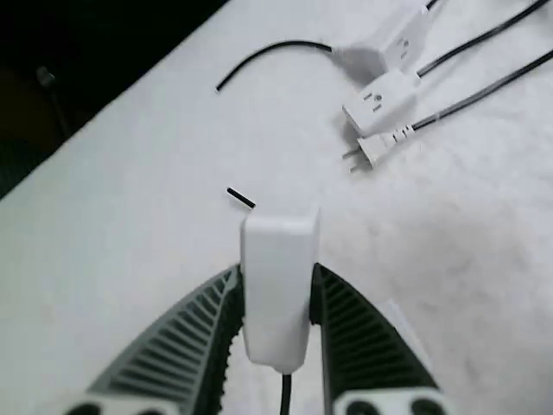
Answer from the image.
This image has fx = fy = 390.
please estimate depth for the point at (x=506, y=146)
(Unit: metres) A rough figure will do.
0.24
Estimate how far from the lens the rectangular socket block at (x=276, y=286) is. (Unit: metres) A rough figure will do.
0.12
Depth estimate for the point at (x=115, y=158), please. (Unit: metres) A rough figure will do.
0.33
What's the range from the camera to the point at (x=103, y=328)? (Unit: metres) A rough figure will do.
0.30
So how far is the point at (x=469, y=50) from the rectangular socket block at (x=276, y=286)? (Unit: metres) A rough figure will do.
0.23
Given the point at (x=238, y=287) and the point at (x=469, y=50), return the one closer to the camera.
point at (x=238, y=287)
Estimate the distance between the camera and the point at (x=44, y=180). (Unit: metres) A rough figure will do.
0.35
